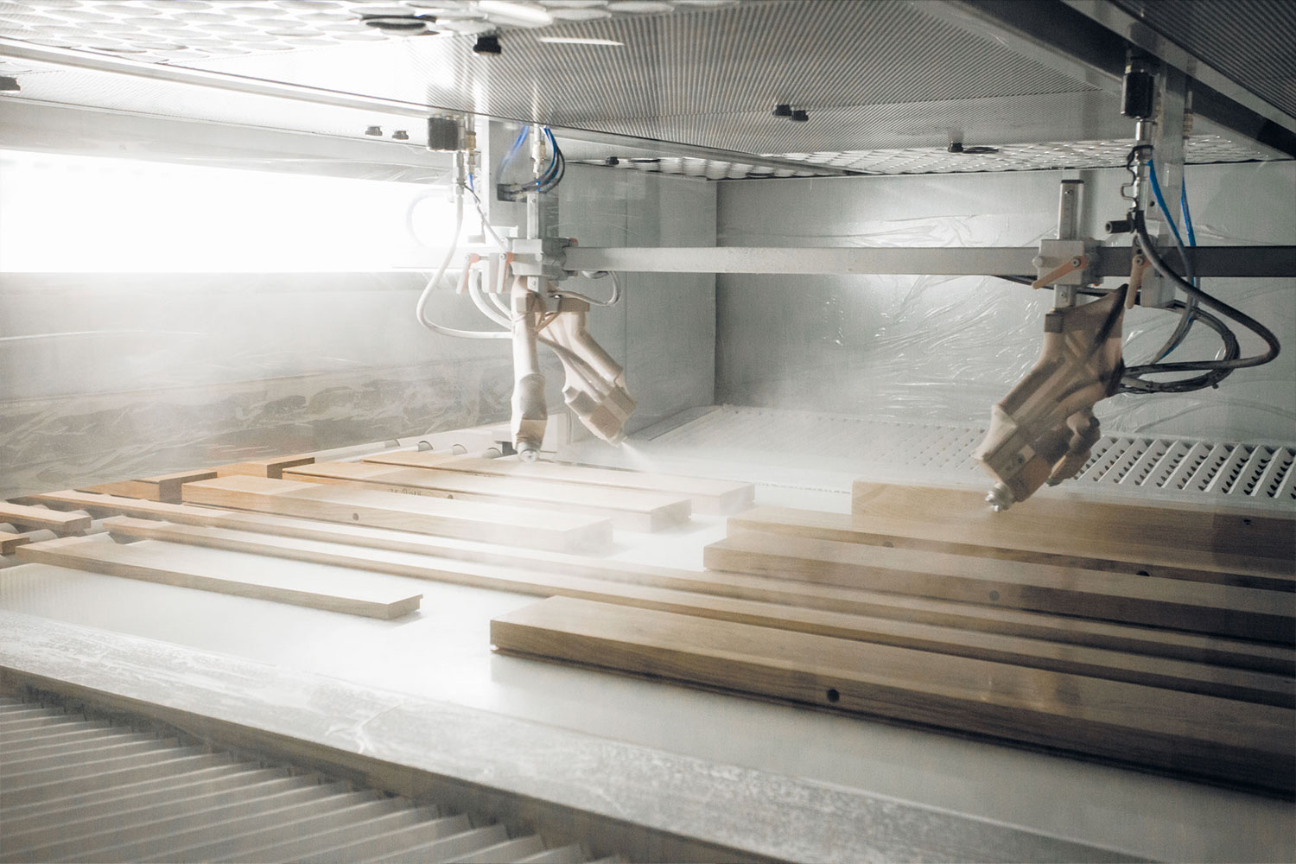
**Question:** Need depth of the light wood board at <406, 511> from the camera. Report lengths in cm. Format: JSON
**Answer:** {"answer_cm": 258}

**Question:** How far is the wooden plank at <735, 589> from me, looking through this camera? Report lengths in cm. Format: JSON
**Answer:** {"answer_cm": 223}

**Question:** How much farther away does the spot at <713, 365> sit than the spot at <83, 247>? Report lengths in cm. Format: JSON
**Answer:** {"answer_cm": 106}

